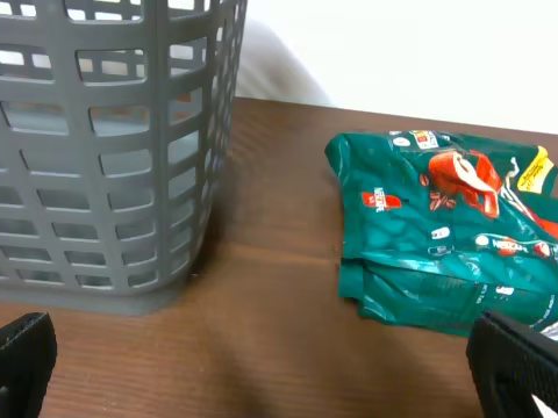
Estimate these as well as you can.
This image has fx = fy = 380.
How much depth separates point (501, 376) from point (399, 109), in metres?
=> 0.52m
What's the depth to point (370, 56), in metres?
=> 0.55m
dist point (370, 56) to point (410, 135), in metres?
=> 0.26m
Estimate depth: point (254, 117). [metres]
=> 0.55m
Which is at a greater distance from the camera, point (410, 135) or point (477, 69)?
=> Point (477, 69)
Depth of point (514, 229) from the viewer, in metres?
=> 0.26m
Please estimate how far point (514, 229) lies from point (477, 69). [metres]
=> 0.39m
